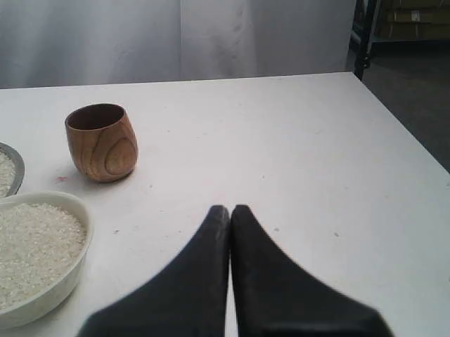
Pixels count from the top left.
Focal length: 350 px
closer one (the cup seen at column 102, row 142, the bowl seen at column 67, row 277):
the bowl
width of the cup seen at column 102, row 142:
7.2 cm
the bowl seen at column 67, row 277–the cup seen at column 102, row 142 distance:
16.1 cm
